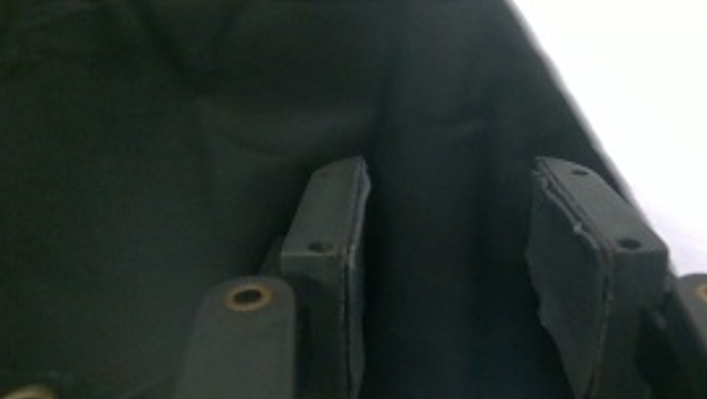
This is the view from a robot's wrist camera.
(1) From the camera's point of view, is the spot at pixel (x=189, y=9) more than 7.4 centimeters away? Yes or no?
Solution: yes
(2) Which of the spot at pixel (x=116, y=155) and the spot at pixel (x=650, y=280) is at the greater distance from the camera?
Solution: spot at pixel (x=116, y=155)
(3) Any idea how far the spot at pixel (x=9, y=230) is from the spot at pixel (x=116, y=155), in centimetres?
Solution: 2.8
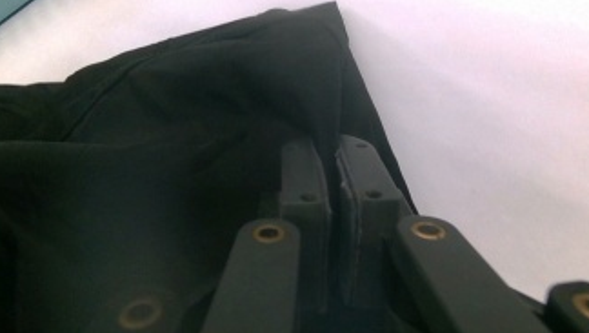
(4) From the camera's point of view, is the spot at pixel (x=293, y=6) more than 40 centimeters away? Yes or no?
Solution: no
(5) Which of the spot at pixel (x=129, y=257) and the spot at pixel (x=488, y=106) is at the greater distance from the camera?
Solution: spot at pixel (x=488, y=106)
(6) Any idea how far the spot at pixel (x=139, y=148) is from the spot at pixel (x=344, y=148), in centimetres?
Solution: 9.3
